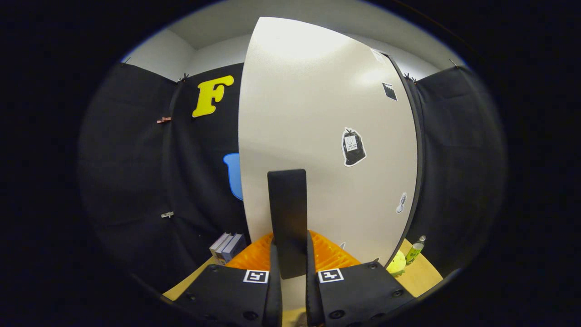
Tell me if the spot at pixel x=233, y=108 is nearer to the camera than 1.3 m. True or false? true
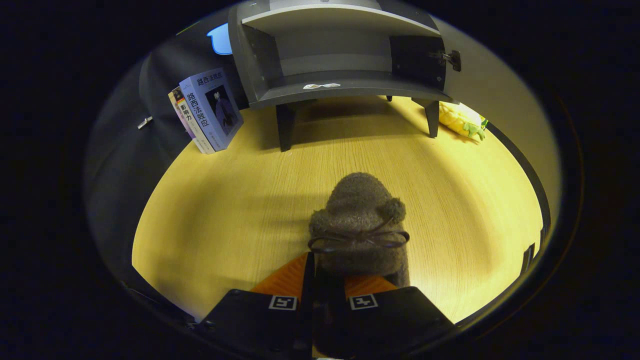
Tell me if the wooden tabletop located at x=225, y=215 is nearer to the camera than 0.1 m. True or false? false
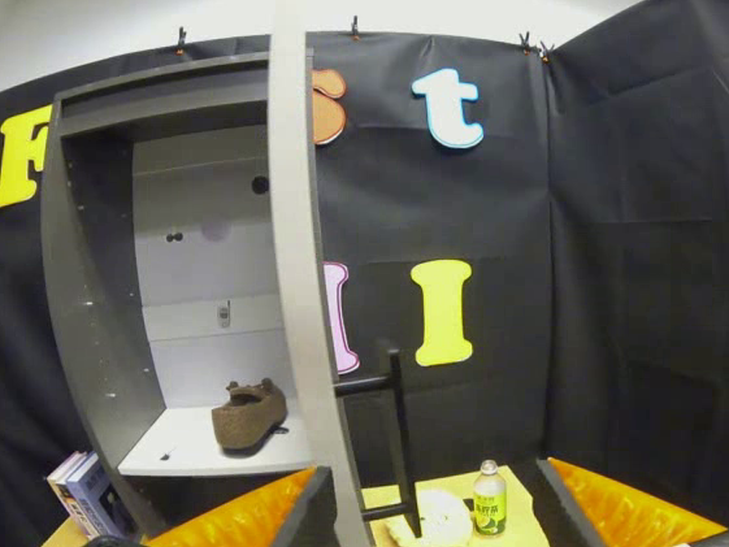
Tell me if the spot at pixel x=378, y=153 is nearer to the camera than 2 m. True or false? true
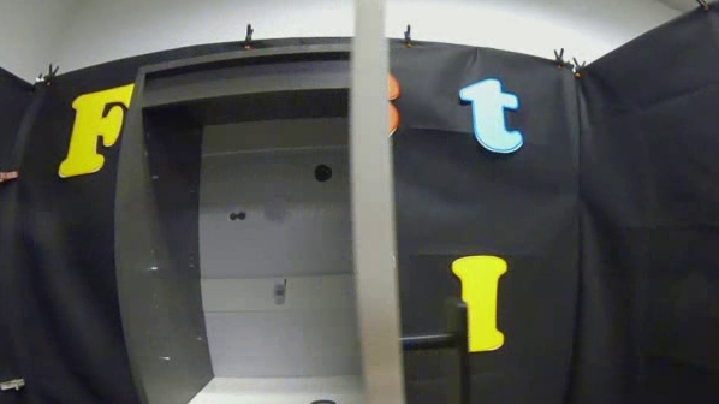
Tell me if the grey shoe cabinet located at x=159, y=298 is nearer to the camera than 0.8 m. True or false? true
